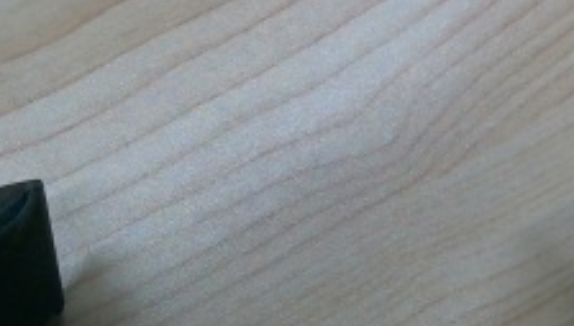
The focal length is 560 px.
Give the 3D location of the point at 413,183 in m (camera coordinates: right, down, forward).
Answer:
(0.024, 0.004, 0.103)

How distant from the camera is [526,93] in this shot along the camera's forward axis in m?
0.113

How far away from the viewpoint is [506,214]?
0.101 meters

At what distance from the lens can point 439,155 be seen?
0.106 meters

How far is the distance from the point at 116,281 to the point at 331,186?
0.136 ft

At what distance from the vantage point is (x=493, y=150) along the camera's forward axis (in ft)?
0.350

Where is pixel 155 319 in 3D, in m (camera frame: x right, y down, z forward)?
(-0.022, 0.026, 0.091)

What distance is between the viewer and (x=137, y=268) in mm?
95

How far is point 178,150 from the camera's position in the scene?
0.105 metres

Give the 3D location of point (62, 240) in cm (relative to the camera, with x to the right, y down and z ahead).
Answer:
(-3.9, 1.4, 9.7)

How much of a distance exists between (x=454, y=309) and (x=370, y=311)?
1.5 centimetres

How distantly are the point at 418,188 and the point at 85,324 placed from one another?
6.3 cm

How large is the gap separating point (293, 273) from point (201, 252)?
0.054 feet

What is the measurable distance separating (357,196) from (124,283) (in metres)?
0.044

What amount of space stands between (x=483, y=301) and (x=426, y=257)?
0.012 m

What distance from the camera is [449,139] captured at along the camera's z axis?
108 mm

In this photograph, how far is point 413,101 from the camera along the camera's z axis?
0.111m

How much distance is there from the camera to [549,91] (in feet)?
0.371

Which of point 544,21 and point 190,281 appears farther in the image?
point 544,21

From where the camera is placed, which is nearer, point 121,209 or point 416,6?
point 121,209
